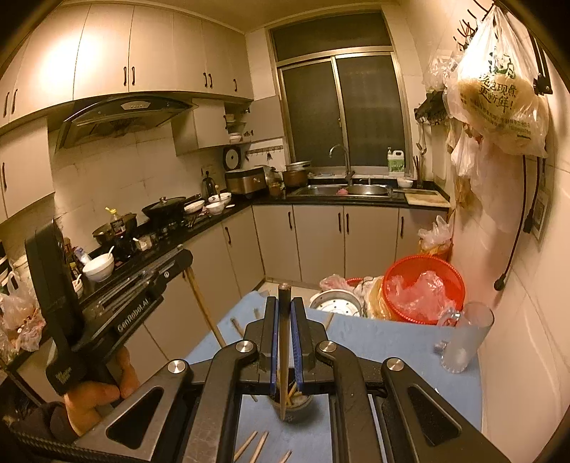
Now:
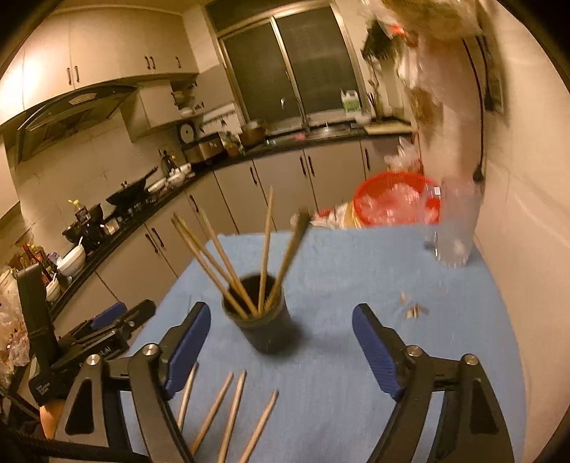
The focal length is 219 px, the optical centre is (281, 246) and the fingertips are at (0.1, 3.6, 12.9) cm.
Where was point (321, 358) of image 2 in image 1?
[329, 433]
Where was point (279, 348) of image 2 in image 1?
[299, 421]
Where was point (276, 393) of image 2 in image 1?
[290, 452]
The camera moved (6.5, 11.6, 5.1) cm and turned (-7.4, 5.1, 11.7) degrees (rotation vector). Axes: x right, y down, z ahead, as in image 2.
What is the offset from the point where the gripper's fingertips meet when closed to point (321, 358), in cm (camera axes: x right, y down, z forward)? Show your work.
Match in image 1: (329, 433)
Lens distortion: too large to triangulate
Estimated depth ≈ 27.3 cm
Right of the camera ≈ 5.7 cm
Down from the camera ≈ 15.6 cm
Offset = (right, down, depth) − fingertips = (5.7, 15.6, 27.3) − (0.1, 3.6, 12.9) = (5.6, 12.0, 14.4) cm
Between the fingers? no
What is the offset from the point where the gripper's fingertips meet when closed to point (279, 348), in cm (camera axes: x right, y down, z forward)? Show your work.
Match in image 1: (299, 421)
Lens distortion: too large to triangulate
Estimated depth ≈ 29.3 cm
Right of the camera ≈ -0.2 cm
Down from the camera ≈ 14.8 cm
Offset = (right, down, depth) − fingertips = (-0.2, 14.8, 29.3) − (0.1, 3.6, 12.9) = (-0.3, 11.2, 16.4) cm
Between the fingers? no
